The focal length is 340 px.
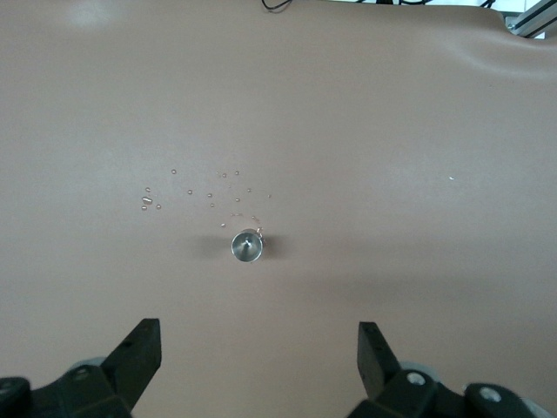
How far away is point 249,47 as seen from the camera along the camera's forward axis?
2.081 feet

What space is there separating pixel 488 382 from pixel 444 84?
0.603 m

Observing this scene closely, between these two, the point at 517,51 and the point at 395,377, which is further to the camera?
the point at 517,51

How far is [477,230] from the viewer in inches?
26.33

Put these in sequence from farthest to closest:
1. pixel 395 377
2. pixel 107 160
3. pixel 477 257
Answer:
pixel 477 257, pixel 107 160, pixel 395 377

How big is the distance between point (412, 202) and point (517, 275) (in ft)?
0.874

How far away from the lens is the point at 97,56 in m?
0.620

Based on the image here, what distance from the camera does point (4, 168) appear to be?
2.027 feet

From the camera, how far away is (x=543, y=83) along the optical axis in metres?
0.665

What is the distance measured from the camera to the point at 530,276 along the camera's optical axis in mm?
677

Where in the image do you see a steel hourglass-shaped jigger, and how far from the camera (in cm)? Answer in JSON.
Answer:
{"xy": [245, 246], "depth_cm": 53.4}

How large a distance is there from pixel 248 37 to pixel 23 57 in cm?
41.2

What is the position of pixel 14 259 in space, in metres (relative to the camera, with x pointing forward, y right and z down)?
(0.625, -0.499, 0.088)

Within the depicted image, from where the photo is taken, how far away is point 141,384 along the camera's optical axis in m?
0.133

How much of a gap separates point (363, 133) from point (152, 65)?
16.42 inches

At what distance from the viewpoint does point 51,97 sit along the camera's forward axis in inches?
24.32

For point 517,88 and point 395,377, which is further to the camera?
point 517,88

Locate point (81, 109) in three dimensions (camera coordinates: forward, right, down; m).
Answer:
(0.621, -0.371, -0.192)
